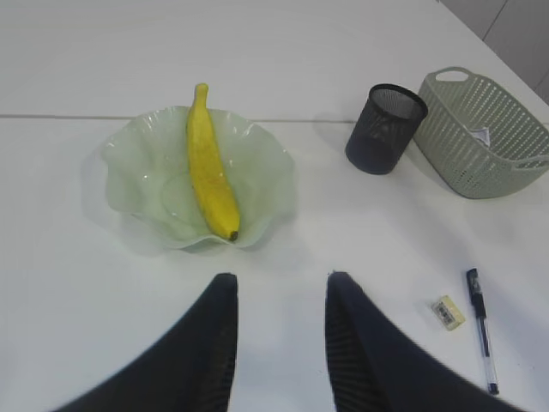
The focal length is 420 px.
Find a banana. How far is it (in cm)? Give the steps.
Pixel: (210, 184)
Edge pixels: (190, 168), (221, 161)
Size in pixels = sqrt((221 - 190)^2 + (168 - 161)^2) = 32 px
Real size ≈ 3.8 cm
Distance = focal length * real size / size in pixels = 420 * 3.8 / 32 = 49.9 cm
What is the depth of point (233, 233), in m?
0.43
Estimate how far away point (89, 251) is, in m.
0.43
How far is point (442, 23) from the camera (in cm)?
104.6
